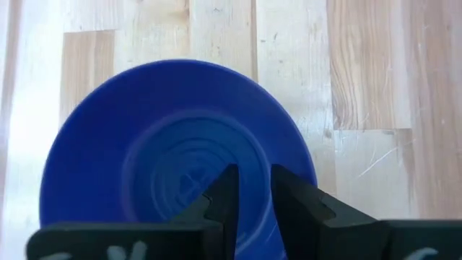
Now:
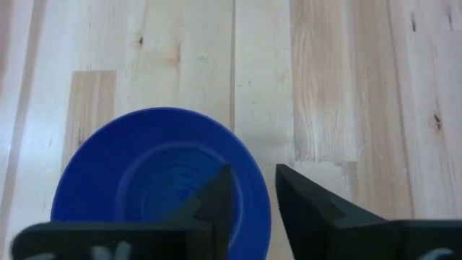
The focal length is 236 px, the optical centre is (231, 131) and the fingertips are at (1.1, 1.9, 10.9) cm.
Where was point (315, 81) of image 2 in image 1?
[357, 31]
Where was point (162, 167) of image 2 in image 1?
[174, 141]
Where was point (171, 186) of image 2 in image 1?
[185, 163]
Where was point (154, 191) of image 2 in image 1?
[165, 170]
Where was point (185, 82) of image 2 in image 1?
[196, 39]
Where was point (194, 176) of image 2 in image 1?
[213, 150]
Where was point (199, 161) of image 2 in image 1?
[219, 131]
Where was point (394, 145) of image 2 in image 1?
[460, 107]
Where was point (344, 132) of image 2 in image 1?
[395, 93]
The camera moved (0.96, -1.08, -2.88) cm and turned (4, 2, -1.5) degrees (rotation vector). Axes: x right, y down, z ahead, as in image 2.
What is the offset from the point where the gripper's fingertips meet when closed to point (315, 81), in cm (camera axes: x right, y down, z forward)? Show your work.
Match in image 1: (357, 31)
Lens distortion: small
Without the rotation = (357, 31) rotated by (-4, -2, 1.5) degrees = (346, 55)
Shift in x = 346 − 315 = 31 px
Pixels from centre = 346 − 231 = 115 px
Depth = (focal length × move right − pixels from centre × move ahead) / shift = (236 × 0.96 − 115 × (-2.88)) / 31 = (226.56 − (-331.2)) / 31 = 557.76 / 31 = 18.0 cm
Right of the camera = (x − centre x) × depth / focal length = (315 − 231) × 18.0 / 236 = 6.4 cm
Down from the camera = (y − centre y) × depth / focal length = (81 − 131) × 18.0 / 236 = -3.8 cm
From the fingertips = (right, down, depth) − fingertips = (6.4, -3.8, 18.0) − (1.1, 1.9, 10.9) = (5.3, -5.7, 7.1) cm
Is that point where the fingertips would close? no
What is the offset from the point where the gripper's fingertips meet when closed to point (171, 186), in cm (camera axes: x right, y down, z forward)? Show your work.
Match in image 1: (185, 163)
Lens distortion: small
Without the rotation = (185, 163) rotated by (-4, -2, 1.5) degrees = (175, 179)
Shift in y = 179 − 186 = -7 px, too small to triangulate
Depth by eye ≈ 15.6 cm
Right of the camera = (x − centre x) × depth / focal length = (171 − 231) × 15.6 / 236 = -4.0 cm
Down from the camera = (y − centre y) × depth / focal length = (186 − 131) × 15.6 / 236 = 3.6 cm
From the fingertips = (right, down, depth) − fingertips = (-4.0, 3.6, 15.6) − (1.1, 1.9, 10.9) = (-5.1, 1.7, 4.7) cm
Is that point where the fingertips would close? no
